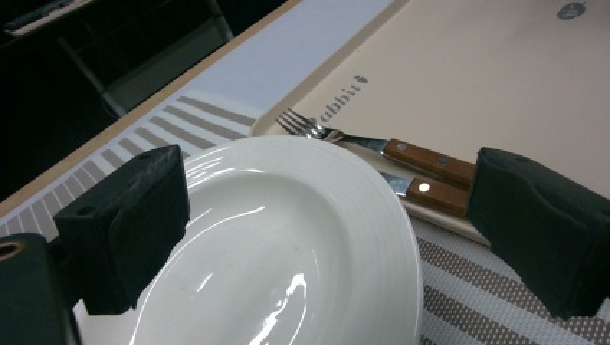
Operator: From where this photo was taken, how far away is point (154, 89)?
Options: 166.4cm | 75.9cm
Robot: 166.4cm
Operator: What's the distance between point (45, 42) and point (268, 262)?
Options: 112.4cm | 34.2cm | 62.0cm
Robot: 112.4cm
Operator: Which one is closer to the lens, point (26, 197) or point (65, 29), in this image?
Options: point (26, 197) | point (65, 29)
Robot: point (26, 197)
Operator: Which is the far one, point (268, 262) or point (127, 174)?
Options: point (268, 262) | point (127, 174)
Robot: point (268, 262)
